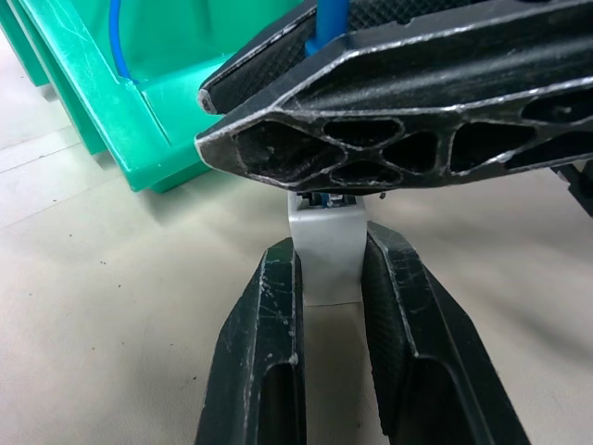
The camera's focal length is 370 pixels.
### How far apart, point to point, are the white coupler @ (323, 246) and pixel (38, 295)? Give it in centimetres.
8.7 cm

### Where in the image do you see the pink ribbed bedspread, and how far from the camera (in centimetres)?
not in the image

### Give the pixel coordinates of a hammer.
can't see any hammer

